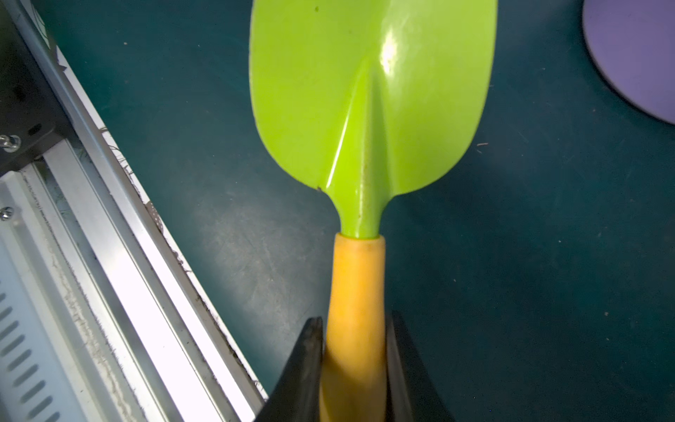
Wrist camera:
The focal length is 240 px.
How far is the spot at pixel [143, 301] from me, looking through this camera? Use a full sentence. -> In this image, the depth of the spot at pixel [143, 301] is roughly 16.5 cm.
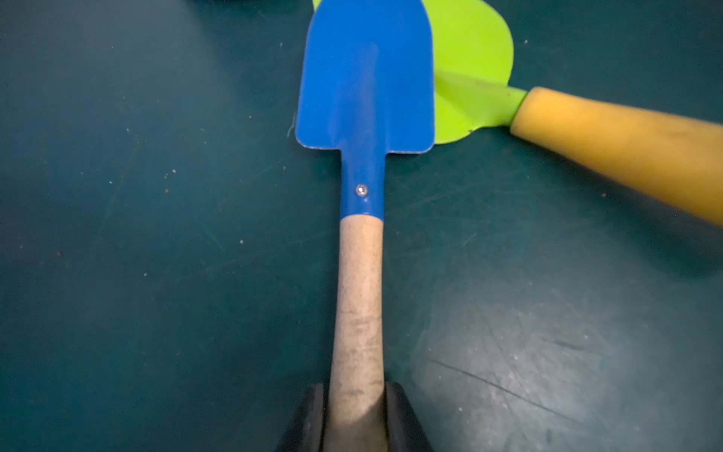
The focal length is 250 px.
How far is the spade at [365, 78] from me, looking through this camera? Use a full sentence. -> In this image, the depth of the spade at [365, 78] is roughly 11.7 cm.
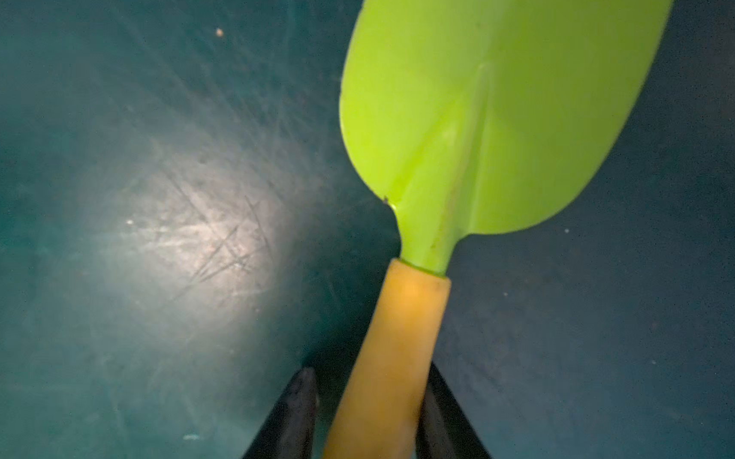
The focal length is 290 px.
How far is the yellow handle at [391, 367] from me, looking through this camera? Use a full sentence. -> In this image, the depth of the yellow handle at [391, 367] is roughly 7.2 cm.
